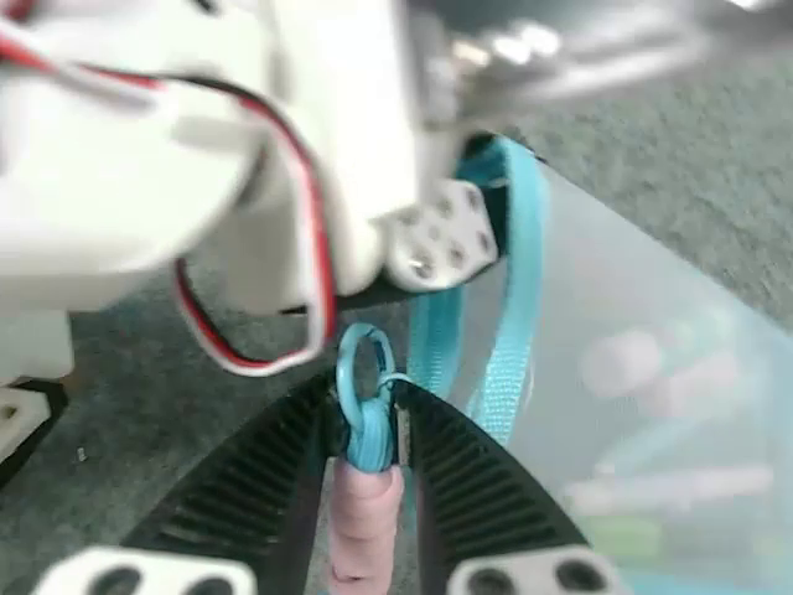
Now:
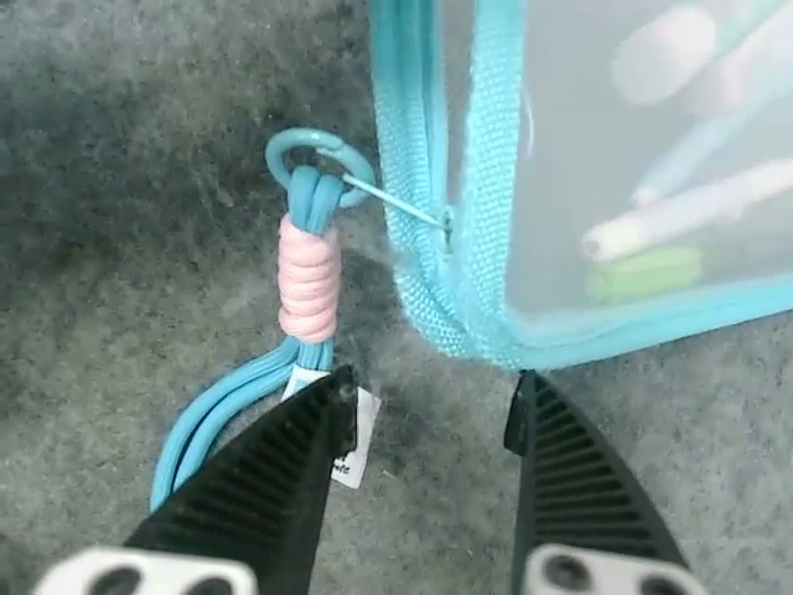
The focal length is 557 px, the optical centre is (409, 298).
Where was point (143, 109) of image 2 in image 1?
[238, 333]
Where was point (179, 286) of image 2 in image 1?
hidden
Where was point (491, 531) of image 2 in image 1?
out of view
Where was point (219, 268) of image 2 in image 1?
hidden
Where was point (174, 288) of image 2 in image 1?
hidden
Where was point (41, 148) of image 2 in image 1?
[155, 356]
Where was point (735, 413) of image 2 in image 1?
out of view
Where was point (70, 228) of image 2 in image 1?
[165, 420]
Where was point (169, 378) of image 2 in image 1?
hidden
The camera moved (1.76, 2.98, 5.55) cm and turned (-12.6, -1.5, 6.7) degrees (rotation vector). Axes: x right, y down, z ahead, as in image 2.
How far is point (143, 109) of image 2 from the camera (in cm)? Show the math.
Match in image 1: (238, 333)
Lens distortion: small
Without the rotation = (238, 333) rotated by (12.6, 1.5, -6.7) degrees = (251, 229)
Parallax in y = 229 - 109 = 120 px
Pixels from centre = 229 - 298 = -69 px
Depth = (focal length * move down - pixels from centre * move ahead) / parallax = (557 * 2.98 - (-69) * 5.55) / 120 = (1659.86 - (-382.95)) / 120 = 2042.81 / 120 = 17.0 cm
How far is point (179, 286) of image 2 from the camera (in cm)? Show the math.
Match in image 1: hidden, so can't triangulate
Depth by eye ~ 17.5 cm
